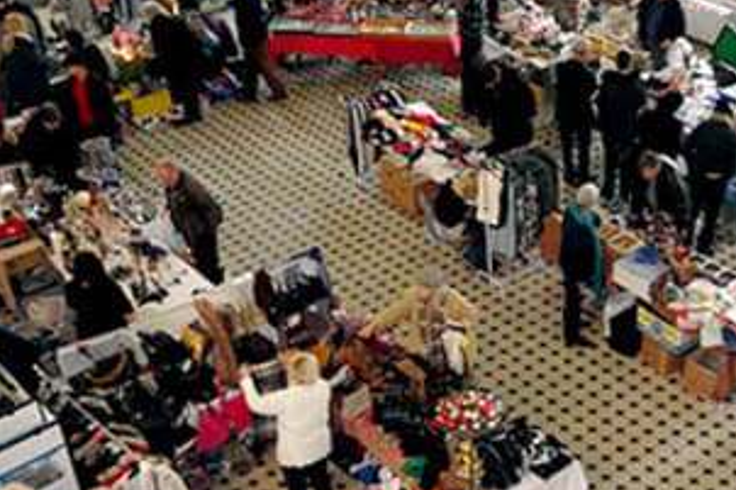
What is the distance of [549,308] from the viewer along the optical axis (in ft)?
35.3

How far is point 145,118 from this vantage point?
14.5 meters

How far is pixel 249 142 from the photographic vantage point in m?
14.0

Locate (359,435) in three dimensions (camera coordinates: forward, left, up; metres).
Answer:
(8.52, 0.06, -1.39)

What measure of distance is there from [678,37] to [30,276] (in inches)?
297

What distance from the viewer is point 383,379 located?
28.6 feet

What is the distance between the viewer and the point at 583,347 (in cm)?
1023

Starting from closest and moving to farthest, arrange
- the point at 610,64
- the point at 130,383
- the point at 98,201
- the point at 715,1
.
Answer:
1. the point at 130,383
2. the point at 98,201
3. the point at 610,64
4. the point at 715,1

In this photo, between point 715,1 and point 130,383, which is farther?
point 715,1

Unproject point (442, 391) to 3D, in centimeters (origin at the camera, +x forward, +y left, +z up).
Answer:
(863, -55, -109)

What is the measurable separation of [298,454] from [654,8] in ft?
26.1

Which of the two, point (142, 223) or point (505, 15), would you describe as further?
point (505, 15)

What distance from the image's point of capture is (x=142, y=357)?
29.9 feet

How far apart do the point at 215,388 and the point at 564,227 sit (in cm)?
314

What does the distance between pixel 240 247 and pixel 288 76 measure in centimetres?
424

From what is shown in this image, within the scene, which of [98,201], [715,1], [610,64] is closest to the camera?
[98,201]

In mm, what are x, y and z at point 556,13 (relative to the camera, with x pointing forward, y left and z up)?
(15453, -2523, 3094)

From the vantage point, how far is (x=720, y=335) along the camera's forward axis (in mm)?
9261

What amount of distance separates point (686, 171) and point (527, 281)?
184cm

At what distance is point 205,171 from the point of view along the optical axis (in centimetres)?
1340

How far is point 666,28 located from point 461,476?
7.60 metres

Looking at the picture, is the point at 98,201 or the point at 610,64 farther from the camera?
the point at 610,64

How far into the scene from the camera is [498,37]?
14.1m
